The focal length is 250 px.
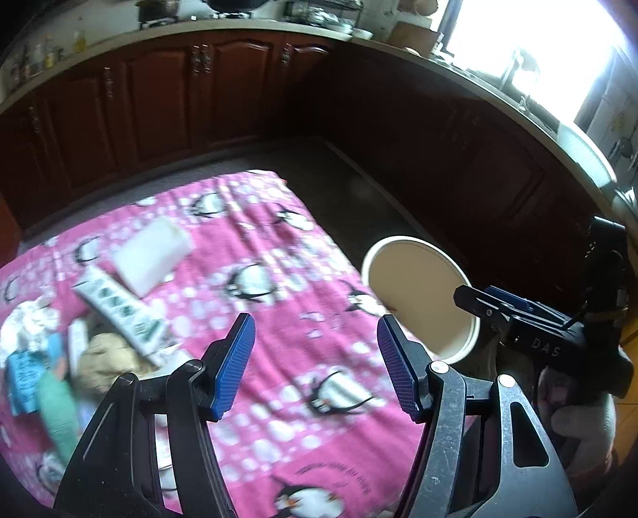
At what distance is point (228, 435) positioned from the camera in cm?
16.2

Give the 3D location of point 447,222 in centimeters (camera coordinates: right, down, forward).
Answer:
(61.5, -18.1, 102.0)

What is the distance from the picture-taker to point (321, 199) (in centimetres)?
121.3

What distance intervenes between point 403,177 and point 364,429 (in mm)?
1199

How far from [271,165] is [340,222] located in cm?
53.0

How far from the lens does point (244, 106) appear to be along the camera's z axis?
1.048 metres

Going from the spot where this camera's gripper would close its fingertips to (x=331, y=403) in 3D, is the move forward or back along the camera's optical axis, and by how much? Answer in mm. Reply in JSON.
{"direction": "forward", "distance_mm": 60}

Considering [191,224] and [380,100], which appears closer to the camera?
[191,224]

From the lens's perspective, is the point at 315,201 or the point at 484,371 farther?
the point at 315,201

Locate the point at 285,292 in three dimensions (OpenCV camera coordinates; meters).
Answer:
(-0.031, 0.033, 0.258)

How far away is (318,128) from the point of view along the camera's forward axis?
1.446 meters

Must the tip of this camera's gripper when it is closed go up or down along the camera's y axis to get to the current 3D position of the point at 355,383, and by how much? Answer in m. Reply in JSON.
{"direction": "down", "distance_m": 0.078}

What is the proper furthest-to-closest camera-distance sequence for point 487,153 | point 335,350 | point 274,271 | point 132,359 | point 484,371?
point 487,153
point 484,371
point 274,271
point 335,350
point 132,359

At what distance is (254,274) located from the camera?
264 millimetres

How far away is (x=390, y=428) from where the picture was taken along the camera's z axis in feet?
0.532

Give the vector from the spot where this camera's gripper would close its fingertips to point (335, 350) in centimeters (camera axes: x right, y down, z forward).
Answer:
(2.0, 5.2, 9.6)

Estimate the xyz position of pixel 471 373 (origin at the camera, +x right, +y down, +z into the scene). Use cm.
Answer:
(54.6, 39.3, 67.0)

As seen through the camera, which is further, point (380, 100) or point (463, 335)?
point (380, 100)

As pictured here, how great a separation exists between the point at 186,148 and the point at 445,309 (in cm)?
130.1

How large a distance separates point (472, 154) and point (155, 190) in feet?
4.829

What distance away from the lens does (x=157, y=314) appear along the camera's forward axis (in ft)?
0.698

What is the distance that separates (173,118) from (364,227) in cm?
107.3

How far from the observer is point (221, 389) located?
0.226ft

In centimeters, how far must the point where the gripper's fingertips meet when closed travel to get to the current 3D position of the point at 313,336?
11.0

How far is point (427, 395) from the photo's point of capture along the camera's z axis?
6.5cm

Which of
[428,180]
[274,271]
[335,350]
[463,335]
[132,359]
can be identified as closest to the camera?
[132,359]

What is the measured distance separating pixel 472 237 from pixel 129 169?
166.1cm
